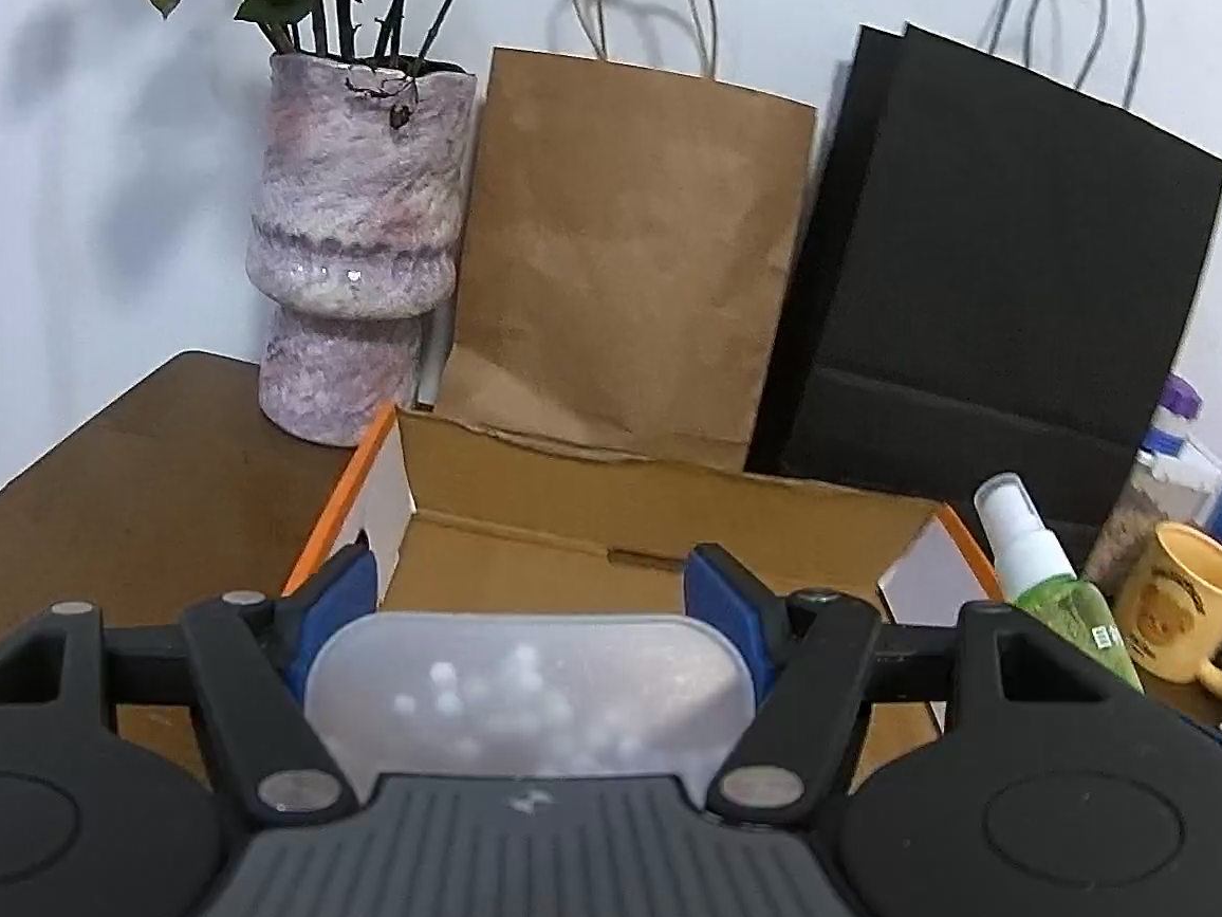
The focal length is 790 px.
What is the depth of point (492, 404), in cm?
51.8
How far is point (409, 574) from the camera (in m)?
0.396
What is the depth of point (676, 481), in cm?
42.6
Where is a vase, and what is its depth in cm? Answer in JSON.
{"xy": [358, 196], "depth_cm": 42.3}
